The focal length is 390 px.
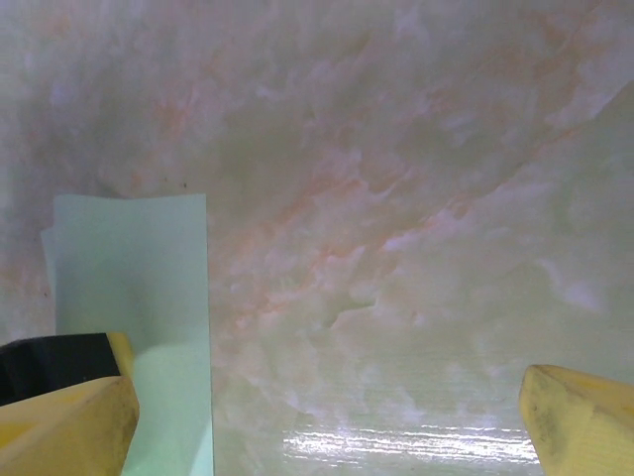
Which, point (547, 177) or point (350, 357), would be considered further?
point (350, 357)

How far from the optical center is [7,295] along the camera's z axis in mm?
316

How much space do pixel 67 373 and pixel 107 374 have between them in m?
0.021

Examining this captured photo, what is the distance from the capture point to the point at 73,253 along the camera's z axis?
11.03 inches

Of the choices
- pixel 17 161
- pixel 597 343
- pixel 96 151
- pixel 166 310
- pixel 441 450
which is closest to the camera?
pixel 597 343

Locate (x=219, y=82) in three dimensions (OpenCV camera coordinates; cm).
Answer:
(-5.8, -9.1, 22.4)

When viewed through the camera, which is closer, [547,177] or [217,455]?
[547,177]

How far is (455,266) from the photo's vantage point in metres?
0.171

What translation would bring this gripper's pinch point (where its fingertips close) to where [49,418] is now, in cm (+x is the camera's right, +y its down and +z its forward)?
(-5.2, -0.3, -2.2)

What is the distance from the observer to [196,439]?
0.234m

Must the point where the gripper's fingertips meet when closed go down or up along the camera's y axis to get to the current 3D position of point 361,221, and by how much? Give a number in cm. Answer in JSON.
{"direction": "up", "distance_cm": 4.5}

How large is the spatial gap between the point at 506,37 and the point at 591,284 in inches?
4.23

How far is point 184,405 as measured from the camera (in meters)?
0.237

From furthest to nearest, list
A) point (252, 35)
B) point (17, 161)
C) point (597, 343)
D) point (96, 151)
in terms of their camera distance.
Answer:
point (17, 161) → point (96, 151) → point (252, 35) → point (597, 343)

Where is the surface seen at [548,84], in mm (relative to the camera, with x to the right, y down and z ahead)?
(93, -63, 155)

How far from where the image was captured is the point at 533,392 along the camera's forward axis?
88mm

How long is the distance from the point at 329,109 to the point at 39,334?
0.932 ft

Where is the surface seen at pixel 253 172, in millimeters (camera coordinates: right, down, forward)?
(-37, -37, 215)

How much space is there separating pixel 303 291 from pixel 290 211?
0.042 meters

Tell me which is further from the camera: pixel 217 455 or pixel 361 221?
pixel 217 455

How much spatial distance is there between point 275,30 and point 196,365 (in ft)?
0.650

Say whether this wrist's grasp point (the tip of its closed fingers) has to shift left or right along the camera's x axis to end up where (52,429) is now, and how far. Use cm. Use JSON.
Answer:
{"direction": "left", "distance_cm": 4.9}

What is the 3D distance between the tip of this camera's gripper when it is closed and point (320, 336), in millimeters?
107

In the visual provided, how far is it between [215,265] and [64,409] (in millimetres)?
154

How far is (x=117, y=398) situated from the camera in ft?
0.285

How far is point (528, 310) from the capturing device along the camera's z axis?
0.523 ft

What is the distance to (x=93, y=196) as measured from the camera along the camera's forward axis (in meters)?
0.270
